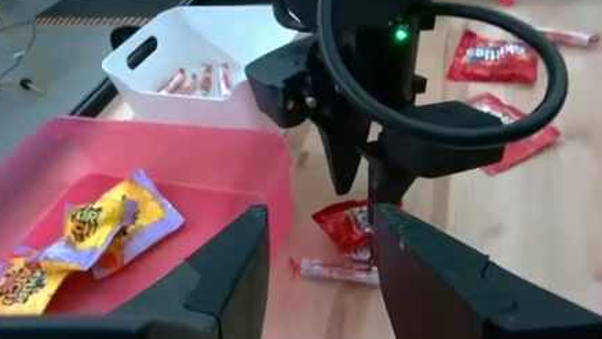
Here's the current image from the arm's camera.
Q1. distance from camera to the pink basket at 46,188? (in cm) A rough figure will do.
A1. The depth is 42 cm.

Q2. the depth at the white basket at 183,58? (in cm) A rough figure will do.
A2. Roughly 54 cm.

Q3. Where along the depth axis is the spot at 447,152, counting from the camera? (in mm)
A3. 229 mm.

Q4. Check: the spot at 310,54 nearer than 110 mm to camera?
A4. No.

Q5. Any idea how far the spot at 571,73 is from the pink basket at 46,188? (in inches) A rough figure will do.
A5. About 20 in apart.

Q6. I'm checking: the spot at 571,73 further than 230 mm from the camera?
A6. Yes.

